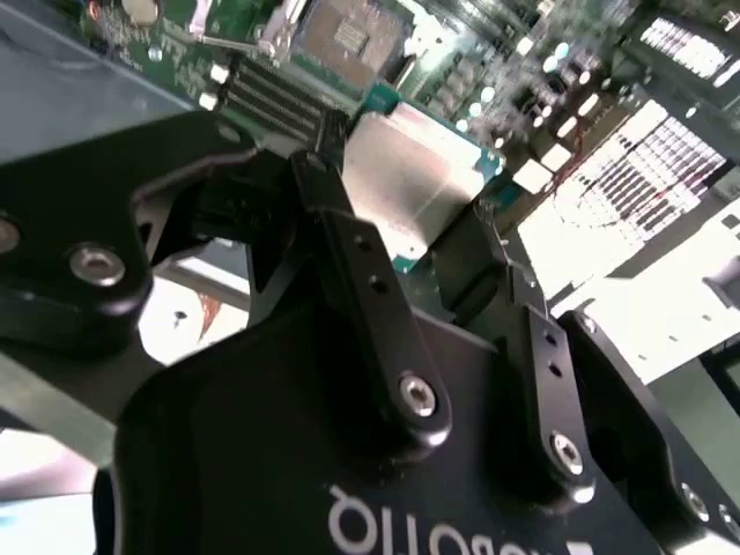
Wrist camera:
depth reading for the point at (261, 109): 30.5 cm.
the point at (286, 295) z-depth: 10.0 cm.
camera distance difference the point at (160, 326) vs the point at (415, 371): 36.5 cm.
